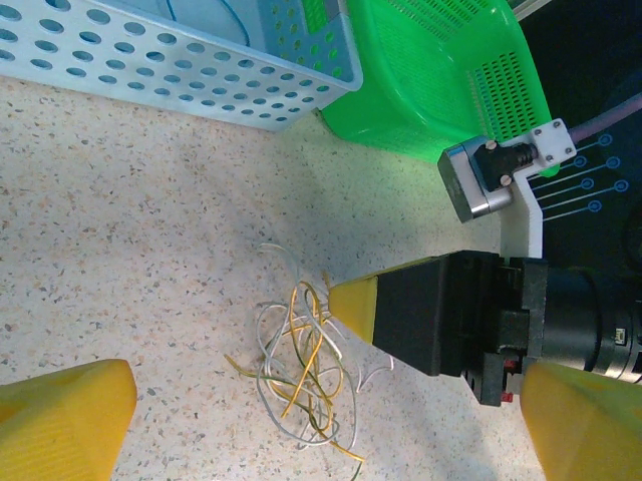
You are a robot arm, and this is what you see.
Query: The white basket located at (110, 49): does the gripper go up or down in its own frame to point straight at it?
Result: up
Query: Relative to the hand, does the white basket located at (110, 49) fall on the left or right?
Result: left
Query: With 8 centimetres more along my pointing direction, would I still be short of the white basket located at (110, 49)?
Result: yes
